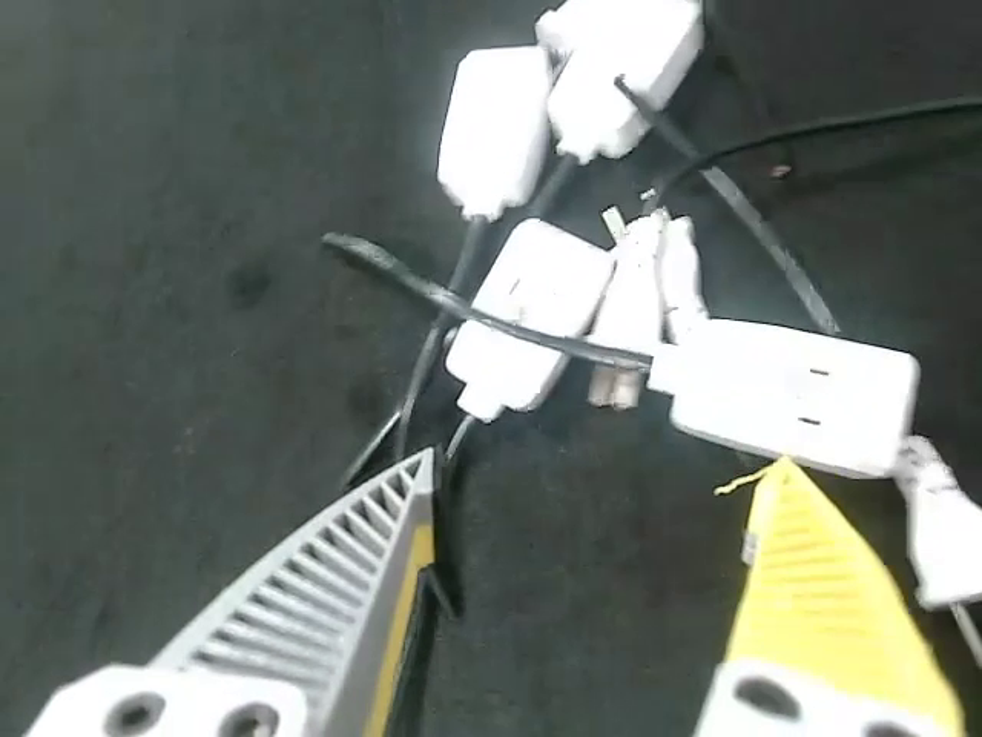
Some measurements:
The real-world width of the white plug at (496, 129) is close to 3.4 centimetres.
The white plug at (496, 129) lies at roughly 22.1 centimetres from the camera.
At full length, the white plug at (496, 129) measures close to 5.5 centimetres.
